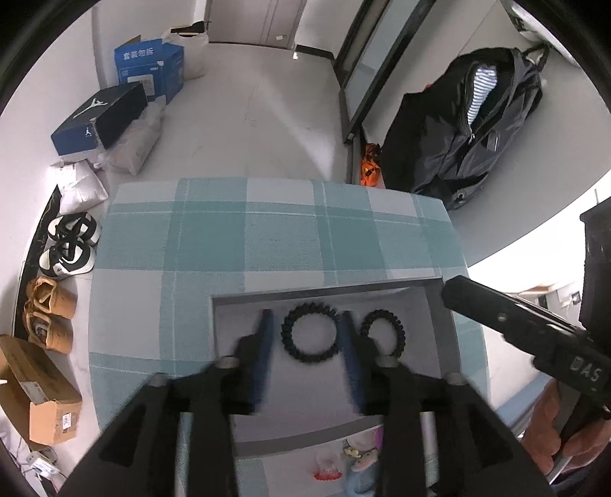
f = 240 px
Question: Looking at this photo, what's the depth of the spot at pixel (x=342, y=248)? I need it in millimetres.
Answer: 234

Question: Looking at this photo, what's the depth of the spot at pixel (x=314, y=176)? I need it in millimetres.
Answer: 867

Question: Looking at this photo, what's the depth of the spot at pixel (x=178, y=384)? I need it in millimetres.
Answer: 71

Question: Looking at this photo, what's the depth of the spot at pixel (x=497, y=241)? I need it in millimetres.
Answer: 363

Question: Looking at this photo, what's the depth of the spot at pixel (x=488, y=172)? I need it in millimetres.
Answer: 345

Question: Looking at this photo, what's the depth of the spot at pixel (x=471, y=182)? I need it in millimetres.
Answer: 362

